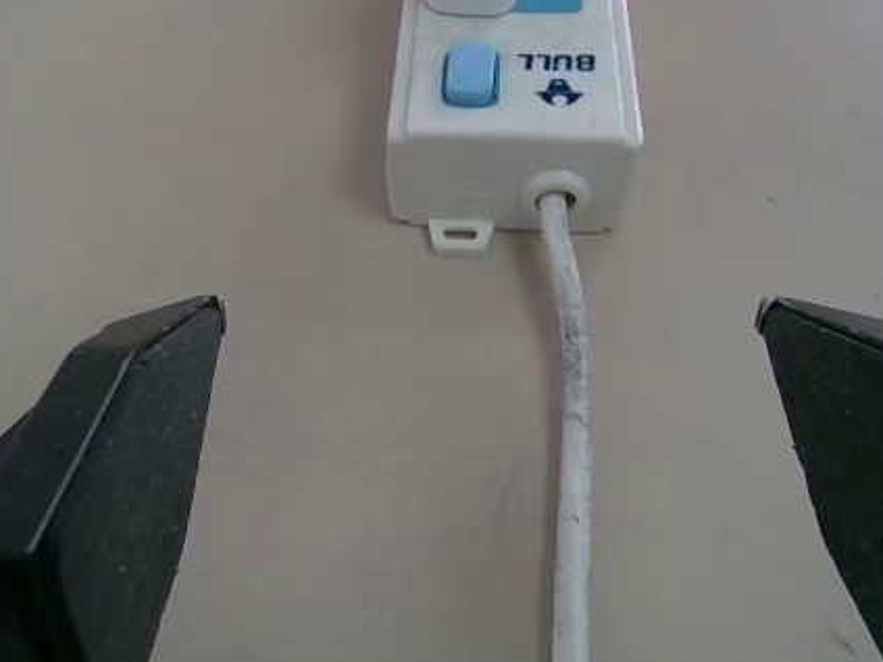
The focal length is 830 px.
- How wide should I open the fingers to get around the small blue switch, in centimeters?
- The physical width of the small blue switch comes out to 1.3 centimetres.
